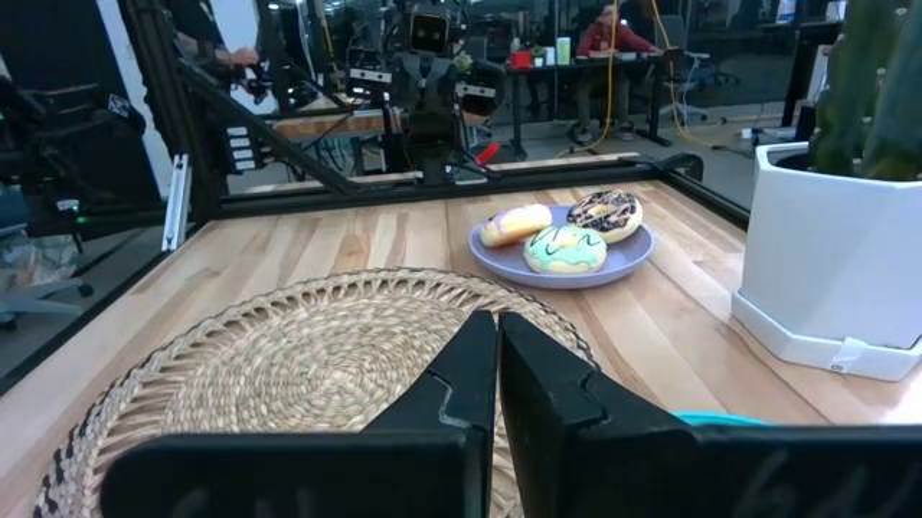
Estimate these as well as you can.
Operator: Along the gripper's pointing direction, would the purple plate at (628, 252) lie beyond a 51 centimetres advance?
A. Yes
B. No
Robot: B
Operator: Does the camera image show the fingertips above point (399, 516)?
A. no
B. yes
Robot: B
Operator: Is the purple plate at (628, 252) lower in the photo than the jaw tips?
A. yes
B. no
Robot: B
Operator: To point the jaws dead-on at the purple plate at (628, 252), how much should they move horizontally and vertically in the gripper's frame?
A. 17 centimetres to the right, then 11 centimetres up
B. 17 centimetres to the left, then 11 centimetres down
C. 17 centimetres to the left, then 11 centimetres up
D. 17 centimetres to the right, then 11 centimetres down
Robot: D
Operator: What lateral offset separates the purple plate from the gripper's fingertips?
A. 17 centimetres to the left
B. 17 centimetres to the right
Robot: B
